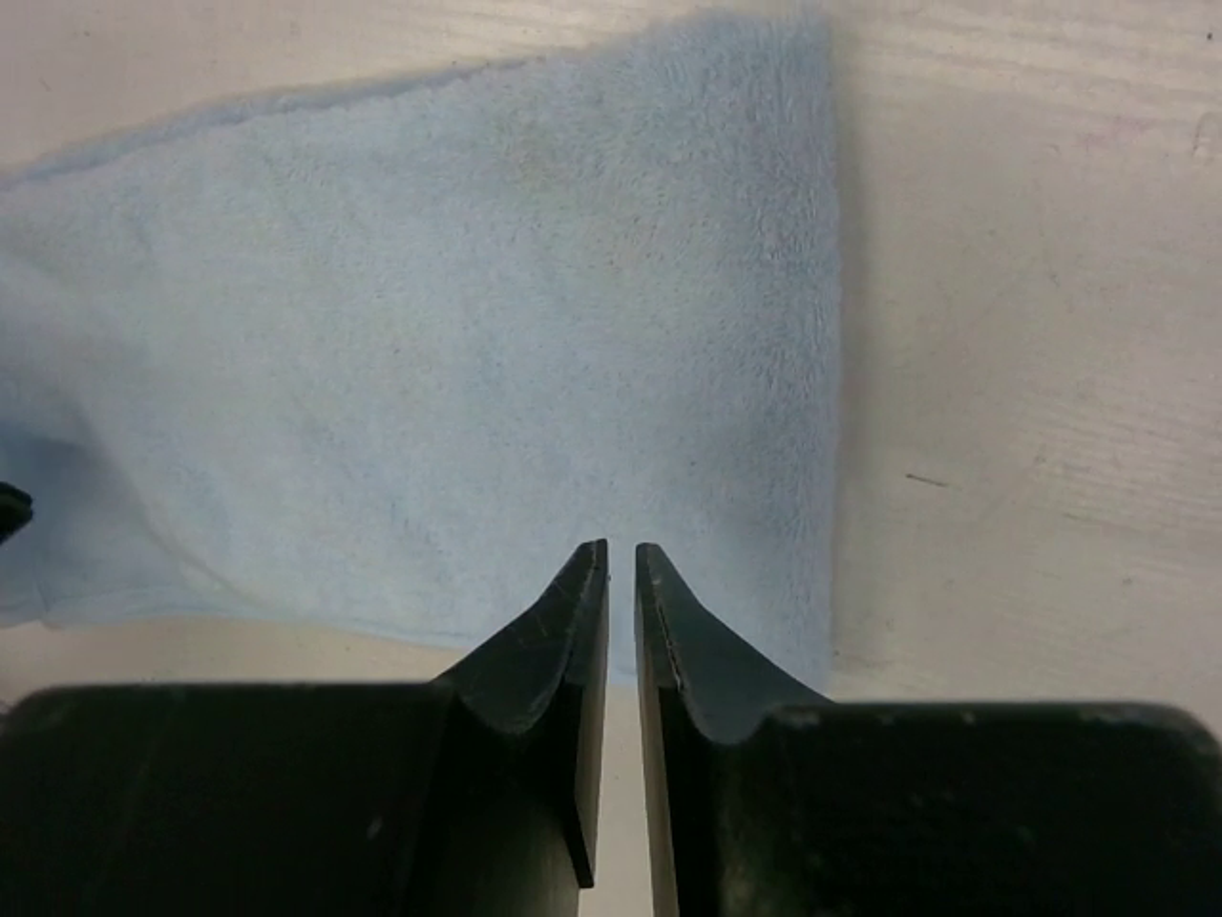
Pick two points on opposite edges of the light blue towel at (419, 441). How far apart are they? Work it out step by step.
Physical size ~ 18.5 cm
Edges: (419, 81), (419, 639)
Size in pixels = 639 - 81 = 558 px
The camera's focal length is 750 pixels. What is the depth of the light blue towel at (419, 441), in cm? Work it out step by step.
Distance = focal length * physical size / size in pixels = 750 * 18.5 / 558 = 24.9 cm
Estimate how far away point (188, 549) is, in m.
0.31
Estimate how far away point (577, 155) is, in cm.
19.0
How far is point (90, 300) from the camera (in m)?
0.27
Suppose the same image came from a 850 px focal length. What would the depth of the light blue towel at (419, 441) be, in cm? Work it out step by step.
Distance = focal length * physical size / size in pixels = 850 * 18.5 / 558 = 28.2 cm
